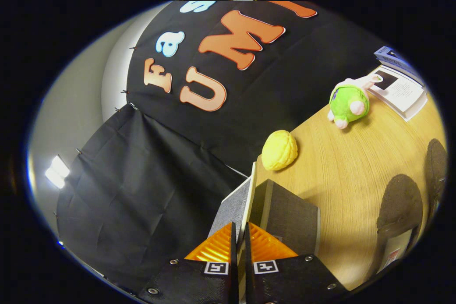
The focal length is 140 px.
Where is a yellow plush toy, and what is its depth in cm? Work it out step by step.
Position in the image: (280, 146)
Endpoints: (262, 150), (297, 150)
Size in the image = 297 − 262 = 35 px
Physical size ≈ 12.6 cm
Distance = focal length × physical size ÷ size in the image = 140 × 12.6 ÷ 35 = 50.4 cm
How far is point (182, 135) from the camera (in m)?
1.08
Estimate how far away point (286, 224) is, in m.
0.19
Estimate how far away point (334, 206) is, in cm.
24.9
